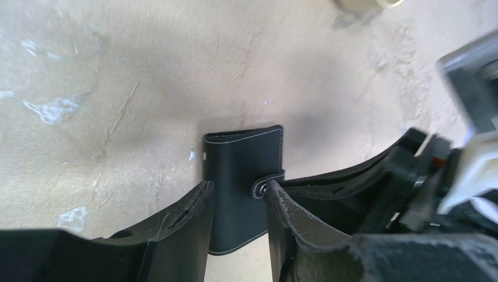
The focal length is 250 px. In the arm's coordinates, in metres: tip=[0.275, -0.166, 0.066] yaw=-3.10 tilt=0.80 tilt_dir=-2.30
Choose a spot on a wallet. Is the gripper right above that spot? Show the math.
Wallet: at (244, 158)
Where the gripper would land: (200, 159)
Gap right in the image ≈ 0.031 m
Gap up in the image ≈ -0.001 m
Image right, in the arm's axes = (cos(yaw), sin(yaw)) = (cos(-3.10), sin(-3.10)) = (-0.999, -0.042)
Image up, in the arm's axes = (-sin(yaw), cos(yaw)) = (0.042, -0.999)
Move = gap right * image right + gap up * image up = 0.031 * (-0.999, -0.042) + (-0.001) * (0.042, -0.999) = (-0.031, 0.000) m
Target = tip + move = (0.275, -0.166) + (-0.031, 0.000) = (0.244, -0.166) m
Length of the move = sqrt((-0.031)^2 + 0.000^2) = 0.031 m
Lined up (within 0.02 m)? 0.031 >= 0.02, so no
